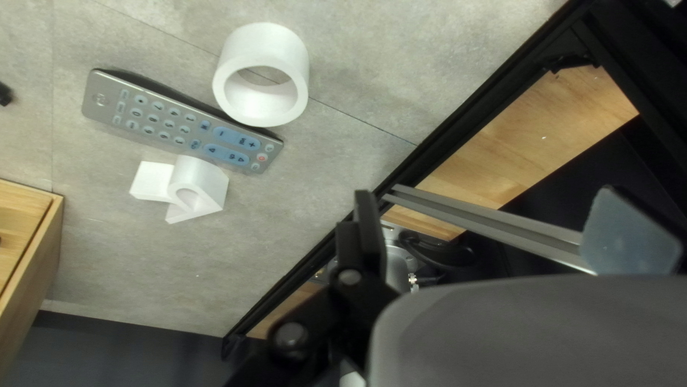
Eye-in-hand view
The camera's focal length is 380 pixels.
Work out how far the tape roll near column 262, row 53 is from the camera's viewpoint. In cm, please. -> 24.7 cm
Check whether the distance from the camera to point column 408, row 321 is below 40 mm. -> No
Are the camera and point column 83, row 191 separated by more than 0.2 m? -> Yes
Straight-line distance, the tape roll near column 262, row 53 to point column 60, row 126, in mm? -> 221 mm
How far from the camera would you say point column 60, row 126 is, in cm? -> 34.1 cm
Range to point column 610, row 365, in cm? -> 6.8 cm
